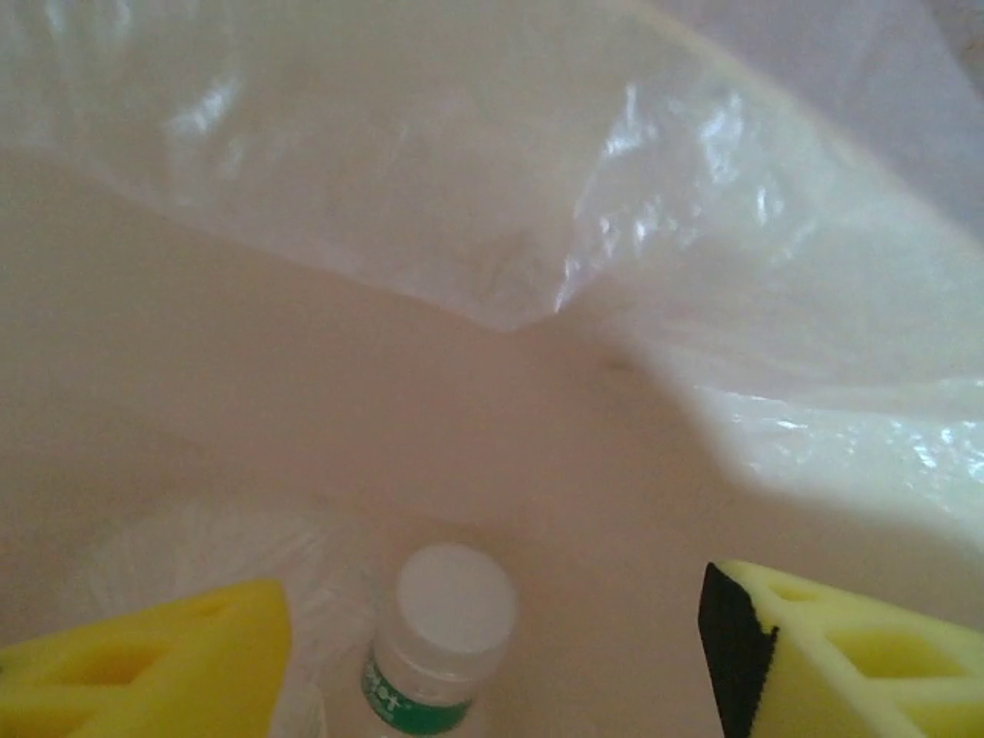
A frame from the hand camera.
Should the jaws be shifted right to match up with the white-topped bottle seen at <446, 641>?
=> no
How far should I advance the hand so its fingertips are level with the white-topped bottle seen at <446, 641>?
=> Approximately 1.2 in.
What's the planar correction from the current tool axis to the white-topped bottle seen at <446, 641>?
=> Left: 0.4 in, then down: 1.9 in.
